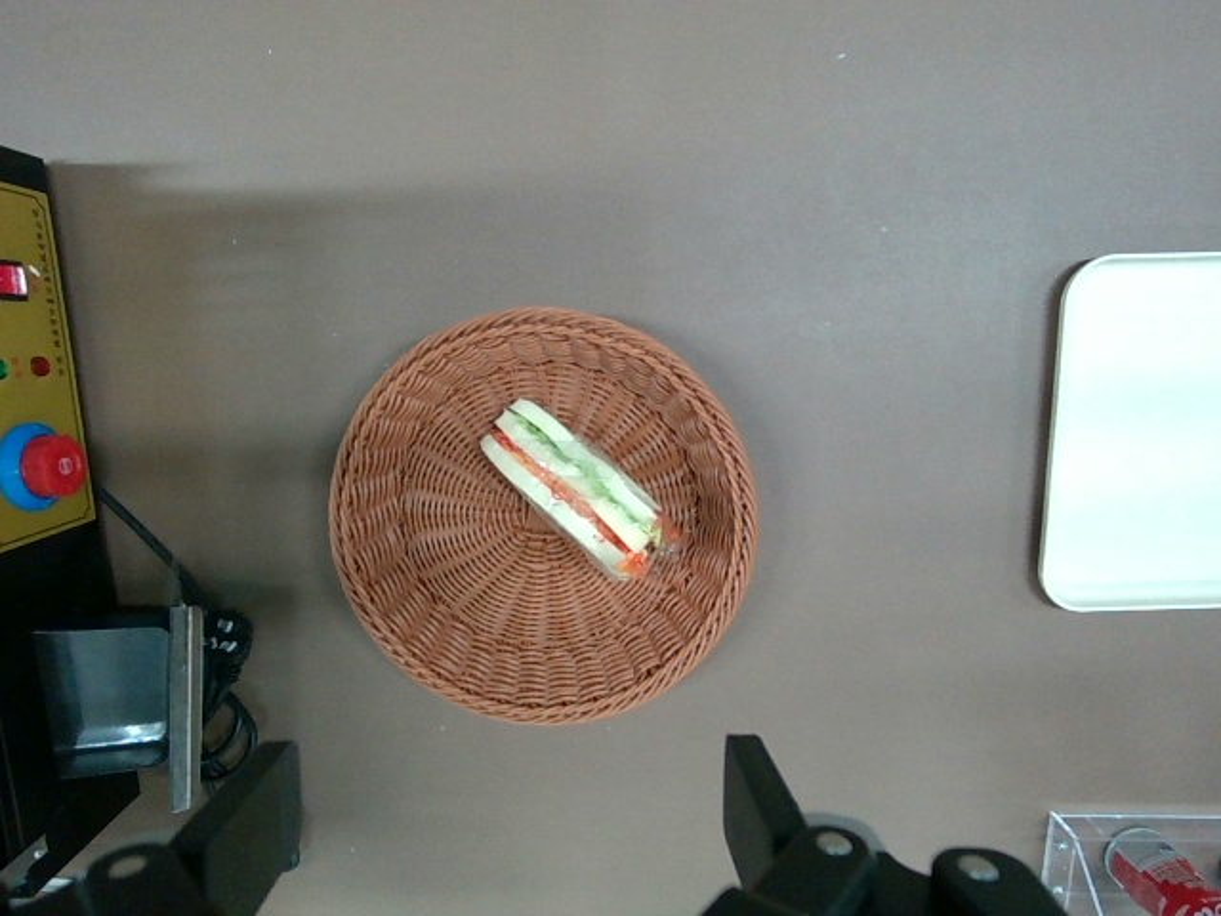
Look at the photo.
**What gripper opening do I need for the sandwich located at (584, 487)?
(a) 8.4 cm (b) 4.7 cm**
b

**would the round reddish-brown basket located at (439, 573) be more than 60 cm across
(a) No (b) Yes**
a

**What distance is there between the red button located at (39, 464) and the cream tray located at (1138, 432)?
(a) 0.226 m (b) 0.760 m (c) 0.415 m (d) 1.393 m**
b

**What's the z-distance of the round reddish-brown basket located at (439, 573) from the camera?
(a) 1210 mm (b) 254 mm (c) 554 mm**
c

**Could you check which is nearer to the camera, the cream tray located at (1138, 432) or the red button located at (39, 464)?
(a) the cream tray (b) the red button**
b

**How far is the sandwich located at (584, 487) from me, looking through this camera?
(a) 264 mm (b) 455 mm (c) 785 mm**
b

